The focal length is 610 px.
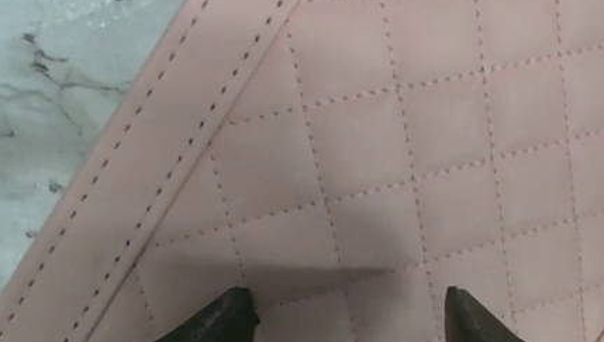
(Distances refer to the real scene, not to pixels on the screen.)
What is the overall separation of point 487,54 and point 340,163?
4.7 cm

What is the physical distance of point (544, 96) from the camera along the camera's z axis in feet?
0.519

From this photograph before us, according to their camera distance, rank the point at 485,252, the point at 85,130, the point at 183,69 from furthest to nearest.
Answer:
the point at 85,130, the point at 485,252, the point at 183,69

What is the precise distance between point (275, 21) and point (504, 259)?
8.8 cm

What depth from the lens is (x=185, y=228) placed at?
0.478ft

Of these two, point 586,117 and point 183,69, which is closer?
point 183,69

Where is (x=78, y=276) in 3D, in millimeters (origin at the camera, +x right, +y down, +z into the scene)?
(-51, 24, 144)

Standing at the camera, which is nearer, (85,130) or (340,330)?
(340,330)

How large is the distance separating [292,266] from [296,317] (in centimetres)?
1.4

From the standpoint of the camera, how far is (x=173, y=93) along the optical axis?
141 mm

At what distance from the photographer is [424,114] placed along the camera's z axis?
0.499 feet

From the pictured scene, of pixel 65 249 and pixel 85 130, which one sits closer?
pixel 65 249

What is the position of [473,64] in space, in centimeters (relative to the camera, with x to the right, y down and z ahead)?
(4.4, -2.7, 15.2)

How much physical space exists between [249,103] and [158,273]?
0.045m

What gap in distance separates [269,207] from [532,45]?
79 millimetres

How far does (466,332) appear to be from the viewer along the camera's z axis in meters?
0.108

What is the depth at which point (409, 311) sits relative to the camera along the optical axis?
0.526ft

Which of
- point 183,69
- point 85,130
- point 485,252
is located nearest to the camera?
point 183,69

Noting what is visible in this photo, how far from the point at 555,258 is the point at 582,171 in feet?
0.085

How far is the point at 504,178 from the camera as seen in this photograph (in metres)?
0.159

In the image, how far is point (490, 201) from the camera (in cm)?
16.0

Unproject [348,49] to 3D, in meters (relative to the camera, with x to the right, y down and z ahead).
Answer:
(0.011, -0.028, 0.146)

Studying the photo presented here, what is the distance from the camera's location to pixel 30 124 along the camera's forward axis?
0.764ft
